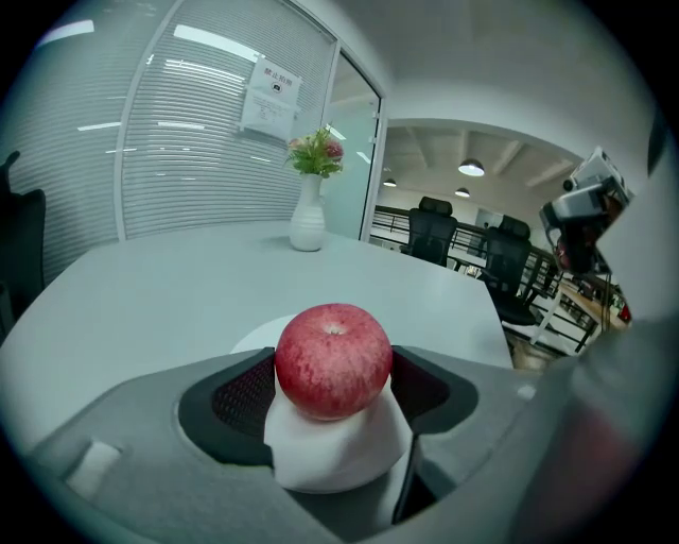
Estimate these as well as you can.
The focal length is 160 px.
Query: Locate the red apple and estimate the distance from the camera (mm).
Result: (333,359), 66 millimeters
